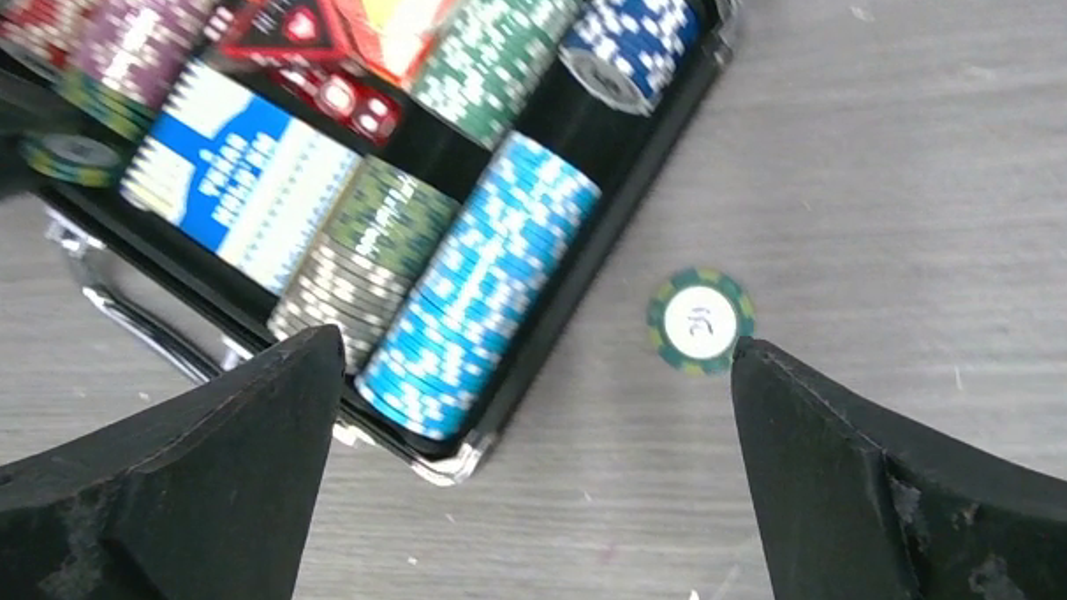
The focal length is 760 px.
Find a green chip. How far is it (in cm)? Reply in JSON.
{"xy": [699, 310], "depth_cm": 29.2}
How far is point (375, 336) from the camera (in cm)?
28.6
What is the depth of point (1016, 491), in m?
0.074
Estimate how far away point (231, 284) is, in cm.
30.6
